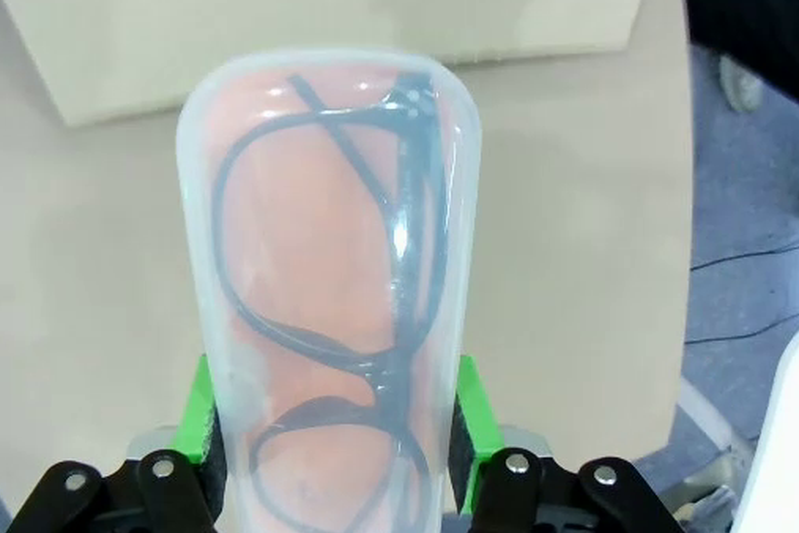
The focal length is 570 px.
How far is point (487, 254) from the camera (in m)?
0.37
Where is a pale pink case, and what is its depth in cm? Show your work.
Position in the image: (331, 248)
Edge pixels: (202, 319), (462, 319)
Span in the image = 462 - 202 = 260 px
True span: about 5.6 cm
Distance from the camera = focal length * true span / span in the image = 570 * 5.6 / 260 = 12.3 cm
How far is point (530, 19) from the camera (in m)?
0.29
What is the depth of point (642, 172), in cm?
36.5
